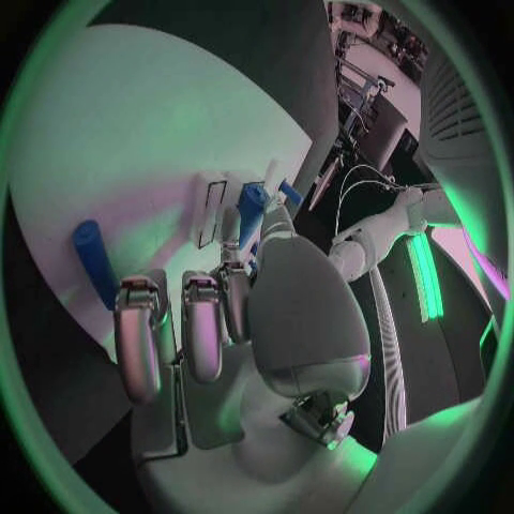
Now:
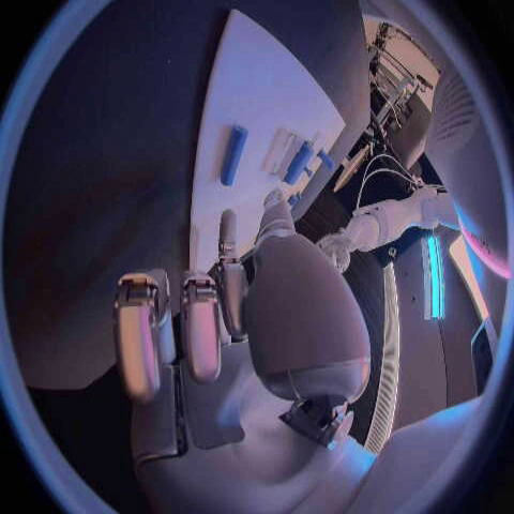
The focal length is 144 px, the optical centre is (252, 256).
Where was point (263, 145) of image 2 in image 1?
[170, 216]
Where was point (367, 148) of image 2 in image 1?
[337, 160]
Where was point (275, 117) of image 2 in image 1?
[175, 165]
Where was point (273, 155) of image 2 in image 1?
[197, 222]
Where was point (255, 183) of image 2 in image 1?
[183, 264]
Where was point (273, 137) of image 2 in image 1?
[186, 197]
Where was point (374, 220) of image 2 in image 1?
[358, 245]
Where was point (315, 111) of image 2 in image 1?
[261, 132]
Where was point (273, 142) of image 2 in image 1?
[190, 204]
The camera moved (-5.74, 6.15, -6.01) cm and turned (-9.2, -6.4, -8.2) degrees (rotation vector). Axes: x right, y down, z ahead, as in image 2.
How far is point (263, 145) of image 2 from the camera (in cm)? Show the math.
Match in image 1: (170, 216)
Lens distortion: too large to triangulate
Depth ≈ 15.4 cm
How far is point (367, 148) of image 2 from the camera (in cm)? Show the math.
Match in image 1: (337, 160)
Lens distortion: too large to triangulate
Depth ≈ 106.8 cm
